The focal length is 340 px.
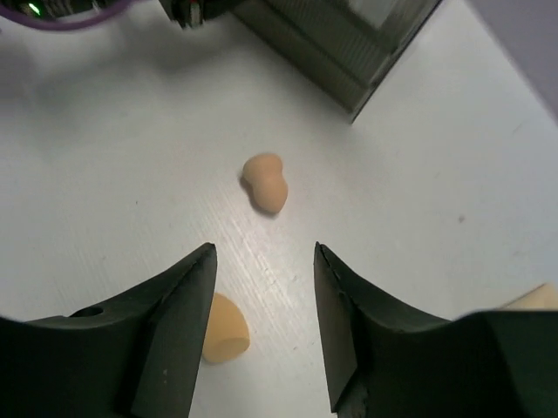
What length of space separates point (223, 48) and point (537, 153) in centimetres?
40.6

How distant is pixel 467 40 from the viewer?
460 millimetres

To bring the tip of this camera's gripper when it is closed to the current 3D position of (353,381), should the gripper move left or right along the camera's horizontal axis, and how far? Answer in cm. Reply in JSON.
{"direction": "right", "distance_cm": 2.3}

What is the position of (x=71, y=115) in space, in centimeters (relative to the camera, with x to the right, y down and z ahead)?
(-20.2, -9.6, 32.9)

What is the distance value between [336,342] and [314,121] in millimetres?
314

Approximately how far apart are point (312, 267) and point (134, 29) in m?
0.32

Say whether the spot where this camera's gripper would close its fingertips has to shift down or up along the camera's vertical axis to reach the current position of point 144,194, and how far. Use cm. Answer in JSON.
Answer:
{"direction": "up", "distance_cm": 3.5}

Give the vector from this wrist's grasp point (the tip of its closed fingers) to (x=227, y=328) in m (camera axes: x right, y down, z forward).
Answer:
(-0.034, 0.074, 0.119)

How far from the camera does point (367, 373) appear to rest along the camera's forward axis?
0.07 metres

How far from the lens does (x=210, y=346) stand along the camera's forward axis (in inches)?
10.30

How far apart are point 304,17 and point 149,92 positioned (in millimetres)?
173

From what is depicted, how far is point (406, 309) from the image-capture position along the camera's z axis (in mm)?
81

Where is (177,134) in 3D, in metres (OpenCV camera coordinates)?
(-0.103, -0.080, 0.344)

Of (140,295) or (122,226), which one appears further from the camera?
(122,226)

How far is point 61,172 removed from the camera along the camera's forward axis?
31.1 centimetres

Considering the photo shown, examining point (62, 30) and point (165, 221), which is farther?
point (165, 221)

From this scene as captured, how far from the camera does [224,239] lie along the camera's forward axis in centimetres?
32.2

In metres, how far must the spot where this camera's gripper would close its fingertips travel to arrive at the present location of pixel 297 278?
0.18

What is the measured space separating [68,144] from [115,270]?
0.13 m

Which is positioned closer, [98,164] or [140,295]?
[140,295]

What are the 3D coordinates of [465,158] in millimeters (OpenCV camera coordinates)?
(221, -67, 403)

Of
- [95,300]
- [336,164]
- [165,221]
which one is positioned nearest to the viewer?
[95,300]

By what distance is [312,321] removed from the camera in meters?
0.32

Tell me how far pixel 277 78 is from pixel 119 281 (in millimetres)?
268

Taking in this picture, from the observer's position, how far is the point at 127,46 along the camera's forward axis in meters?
0.36

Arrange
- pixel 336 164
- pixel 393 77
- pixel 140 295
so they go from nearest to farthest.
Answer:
pixel 140 295
pixel 336 164
pixel 393 77

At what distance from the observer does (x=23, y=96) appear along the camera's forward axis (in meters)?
0.33
